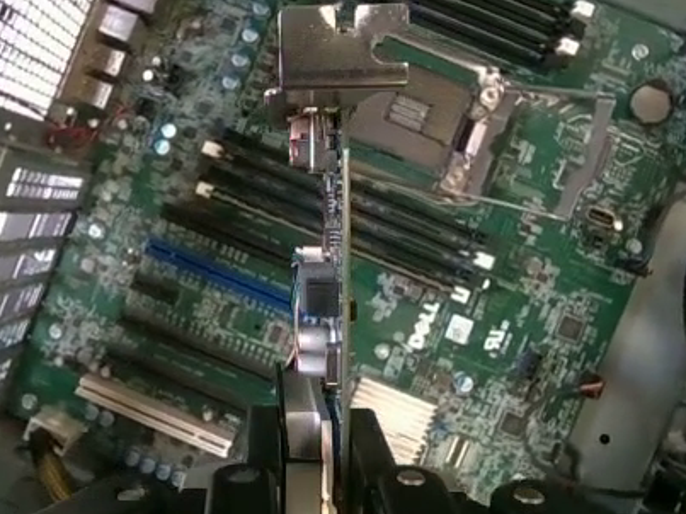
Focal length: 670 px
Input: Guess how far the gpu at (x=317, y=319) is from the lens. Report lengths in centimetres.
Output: about 14.9 centimeters
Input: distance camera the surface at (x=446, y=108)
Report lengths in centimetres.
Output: about 35.0 centimeters
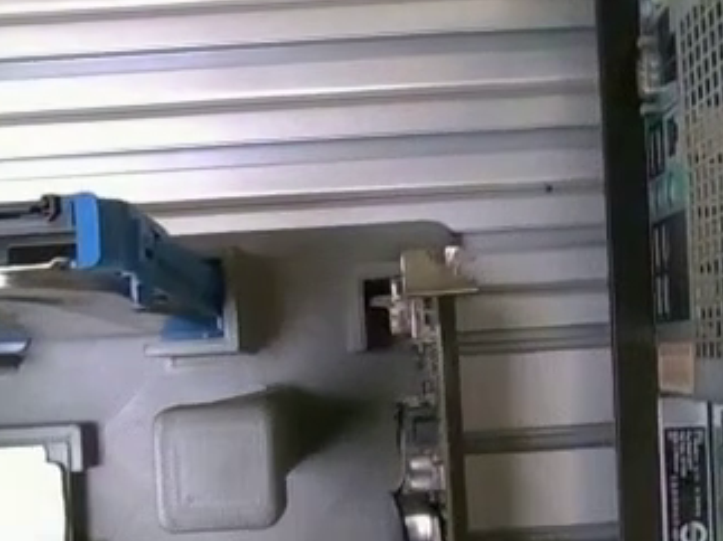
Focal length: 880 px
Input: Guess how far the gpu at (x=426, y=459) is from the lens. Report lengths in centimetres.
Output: about 26.6 centimeters
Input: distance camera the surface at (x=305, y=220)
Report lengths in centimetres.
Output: about 35.3 centimeters
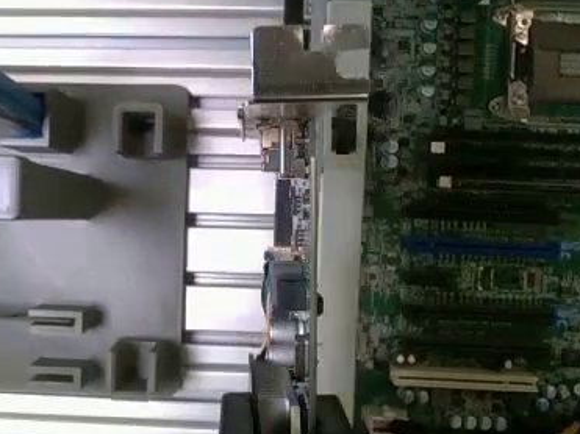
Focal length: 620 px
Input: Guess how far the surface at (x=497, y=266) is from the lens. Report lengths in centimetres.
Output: about 39.3 centimeters
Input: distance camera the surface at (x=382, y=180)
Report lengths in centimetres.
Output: about 39.0 centimeters
